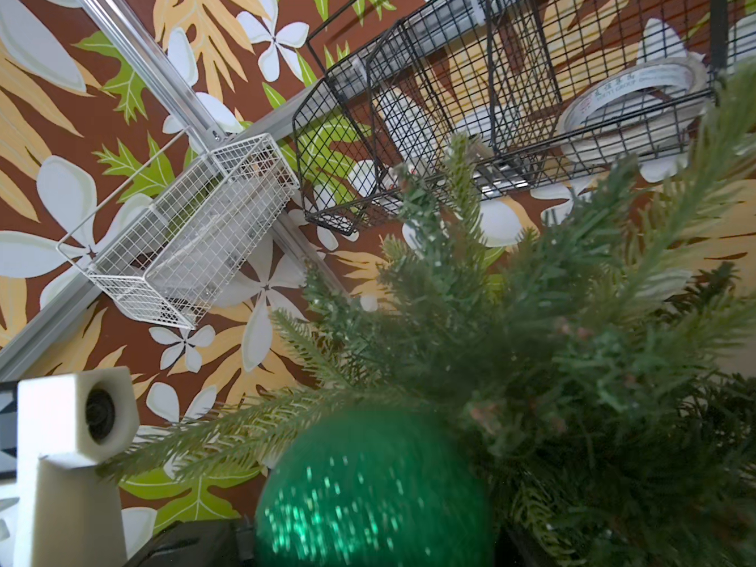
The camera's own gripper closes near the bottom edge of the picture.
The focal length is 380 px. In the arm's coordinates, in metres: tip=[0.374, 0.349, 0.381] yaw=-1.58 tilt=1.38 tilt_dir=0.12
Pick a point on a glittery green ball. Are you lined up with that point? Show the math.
Glittery green ball: at (375, 540)
Spot straight below the gripper: (366, 546)
Offset right in the image ≈ 0.014 m
Offset up in the image ≈ -0.009 m
Image right, in the arm's axes = (cos(yaw), sin(yaw)) = (cos(-1.58), sin(-1.58)) = (-0.009, -1.000)
Image up, in the arm's axes = (-sin(yaw), cos(yaw)) = (1.000, -0.009)
Move = offset right × image right + offset up × image up = 0.014 × (-0.009, -1.000) + (-0.009) × (1.000, -0.009) = (-0.009, -0.014) m
Goal = tip + move = (0.374, 0.349) + (-0.009, -0.014) = (0.365, 0.335) m
Distance to move = √((-0.009)² + (-0.014)²) = 0.017 m
Lined up (within 0.02 m)? 0.017 < 0.02, so yes
